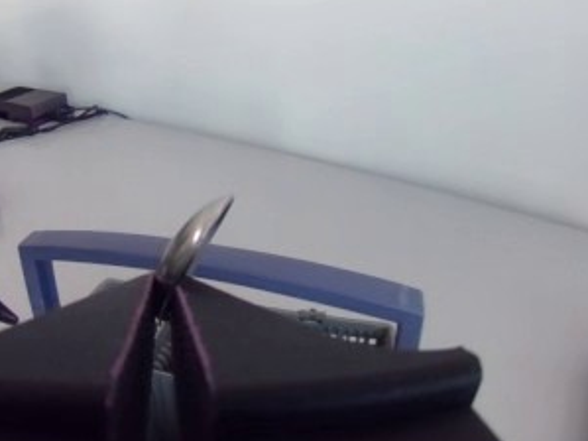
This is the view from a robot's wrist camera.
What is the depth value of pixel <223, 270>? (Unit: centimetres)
19.1 centimetres

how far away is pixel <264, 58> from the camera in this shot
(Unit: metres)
0.759 metres

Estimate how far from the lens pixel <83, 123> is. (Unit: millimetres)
939 millimetres

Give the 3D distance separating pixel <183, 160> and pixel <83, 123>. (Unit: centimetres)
34.6 centimetres

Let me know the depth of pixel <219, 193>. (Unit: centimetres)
68.3 centimetres

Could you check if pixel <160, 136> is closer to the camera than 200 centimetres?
Yes

